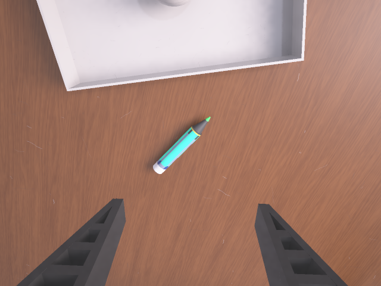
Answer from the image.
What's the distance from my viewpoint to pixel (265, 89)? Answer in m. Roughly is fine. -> roughly 0.30 m
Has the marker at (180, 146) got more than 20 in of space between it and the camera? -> no
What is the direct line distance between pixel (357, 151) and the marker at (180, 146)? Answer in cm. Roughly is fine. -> roughly 23 cm
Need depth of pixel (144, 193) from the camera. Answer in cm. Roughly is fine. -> roughly 37 cm
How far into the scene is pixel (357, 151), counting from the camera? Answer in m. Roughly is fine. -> roughly 0.33 m
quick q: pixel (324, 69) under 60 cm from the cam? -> yes
